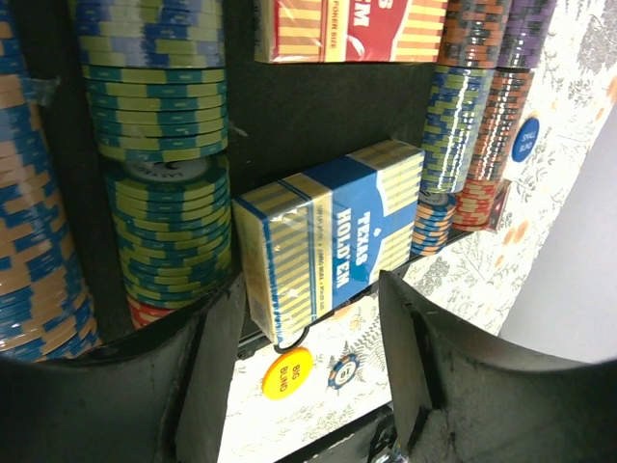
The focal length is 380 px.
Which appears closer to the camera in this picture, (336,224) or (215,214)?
(215,214)

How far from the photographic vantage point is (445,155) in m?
0.202

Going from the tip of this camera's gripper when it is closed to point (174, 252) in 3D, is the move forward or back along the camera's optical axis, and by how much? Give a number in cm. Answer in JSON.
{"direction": "back", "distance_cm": 3.0}

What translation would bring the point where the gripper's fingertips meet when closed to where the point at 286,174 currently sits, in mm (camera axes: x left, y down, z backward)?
(9, -43, -4)

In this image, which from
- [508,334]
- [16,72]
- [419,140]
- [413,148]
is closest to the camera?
[16,72]

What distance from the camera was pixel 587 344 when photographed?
0.658m

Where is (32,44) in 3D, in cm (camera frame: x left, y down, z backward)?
(6.6, -4.4, -8.8)

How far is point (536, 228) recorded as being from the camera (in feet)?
1.906

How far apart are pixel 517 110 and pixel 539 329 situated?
0.630 metres

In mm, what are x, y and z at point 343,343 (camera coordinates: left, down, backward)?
(-27, 103, -349)

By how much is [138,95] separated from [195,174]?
0.098 feet

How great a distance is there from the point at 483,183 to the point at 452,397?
0.205 metres

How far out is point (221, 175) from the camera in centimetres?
12.3

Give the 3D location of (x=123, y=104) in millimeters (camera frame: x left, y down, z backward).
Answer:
(49, -33, -96)

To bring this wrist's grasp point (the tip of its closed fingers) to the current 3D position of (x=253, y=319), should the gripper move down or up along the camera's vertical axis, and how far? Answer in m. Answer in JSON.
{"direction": "down", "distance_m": 0.020}

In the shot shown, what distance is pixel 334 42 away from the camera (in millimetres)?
132

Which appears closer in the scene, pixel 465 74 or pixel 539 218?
pixel 465 74

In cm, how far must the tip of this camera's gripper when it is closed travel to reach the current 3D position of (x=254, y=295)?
2.7

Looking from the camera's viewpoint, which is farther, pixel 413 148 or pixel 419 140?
pixel 419 140

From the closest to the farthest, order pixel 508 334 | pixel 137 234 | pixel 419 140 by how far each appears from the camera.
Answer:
1. pixel 137 234
2. pixel 419 140
3. pixel 508 334

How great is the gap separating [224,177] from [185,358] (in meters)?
0.062

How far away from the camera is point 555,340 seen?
693 mm

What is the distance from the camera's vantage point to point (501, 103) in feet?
0.727

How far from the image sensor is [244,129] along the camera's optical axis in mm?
133

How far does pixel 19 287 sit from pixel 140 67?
64 millimetres

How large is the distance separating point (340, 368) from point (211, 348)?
281 millimetres

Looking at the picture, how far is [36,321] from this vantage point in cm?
10.1
